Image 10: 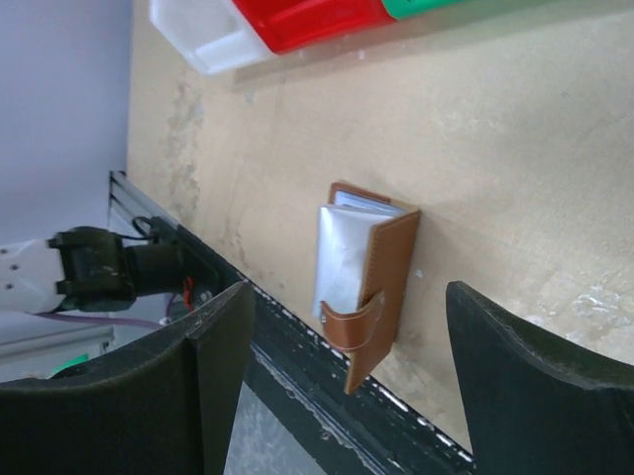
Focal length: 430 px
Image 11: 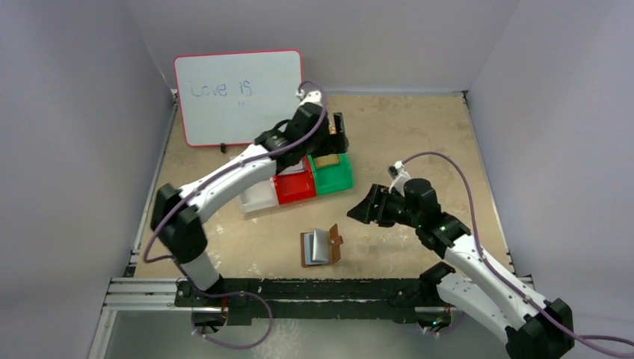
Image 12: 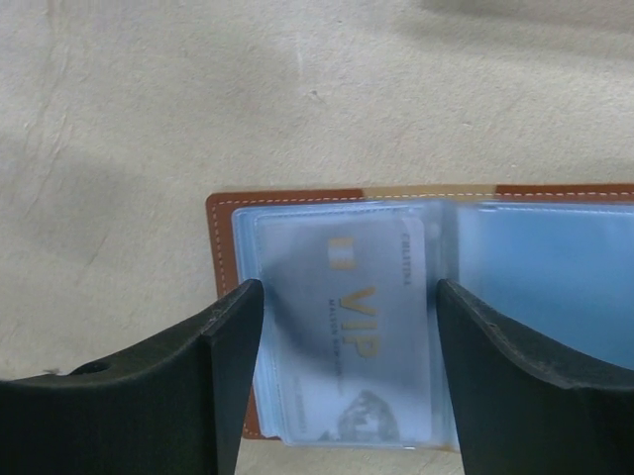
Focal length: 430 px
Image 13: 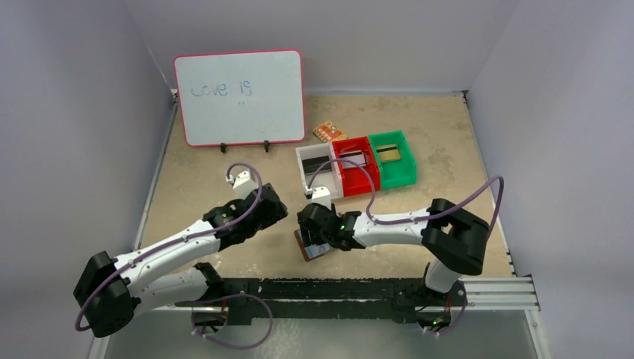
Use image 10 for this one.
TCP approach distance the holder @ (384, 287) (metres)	0.067
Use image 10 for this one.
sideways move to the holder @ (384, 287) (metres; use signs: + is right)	0.021
